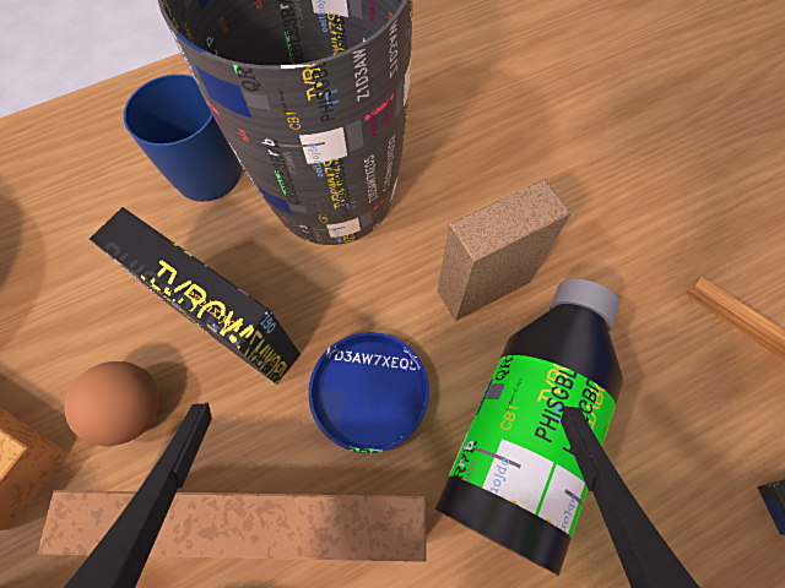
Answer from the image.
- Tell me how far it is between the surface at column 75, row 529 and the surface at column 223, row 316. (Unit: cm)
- About 9.0 cm
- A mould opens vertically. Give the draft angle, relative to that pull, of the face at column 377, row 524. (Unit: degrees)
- About 90 deg
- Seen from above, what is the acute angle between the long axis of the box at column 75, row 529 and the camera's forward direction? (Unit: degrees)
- About 87 deg
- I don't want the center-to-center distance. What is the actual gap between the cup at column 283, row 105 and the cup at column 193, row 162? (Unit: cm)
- About 1.4 cm
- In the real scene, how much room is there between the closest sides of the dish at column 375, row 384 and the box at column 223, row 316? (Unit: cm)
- About 1.2 cm
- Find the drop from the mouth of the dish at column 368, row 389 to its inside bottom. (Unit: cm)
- About 0.7 cm
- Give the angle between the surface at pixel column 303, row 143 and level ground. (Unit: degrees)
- About 89 deg
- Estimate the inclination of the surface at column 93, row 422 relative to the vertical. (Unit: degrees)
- About 54 deg
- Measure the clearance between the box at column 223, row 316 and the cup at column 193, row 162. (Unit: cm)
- About 4.4 cm
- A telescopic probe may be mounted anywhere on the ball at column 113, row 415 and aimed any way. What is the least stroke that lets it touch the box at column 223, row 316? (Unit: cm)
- About 3.2 cm
